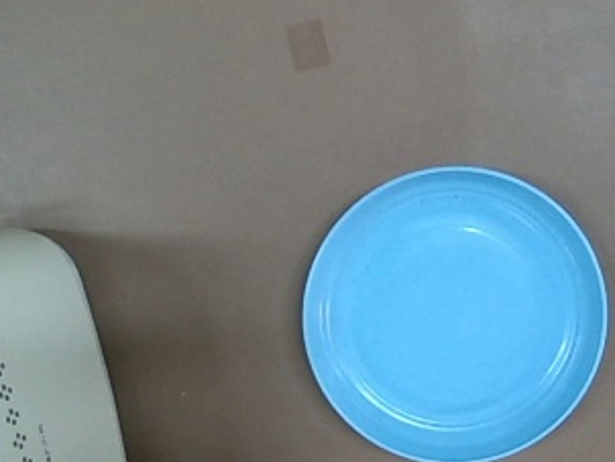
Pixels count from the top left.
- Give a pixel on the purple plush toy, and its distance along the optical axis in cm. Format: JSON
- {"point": null, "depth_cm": null}
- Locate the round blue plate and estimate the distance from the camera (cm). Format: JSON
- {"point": [455, 316], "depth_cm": 52.2}
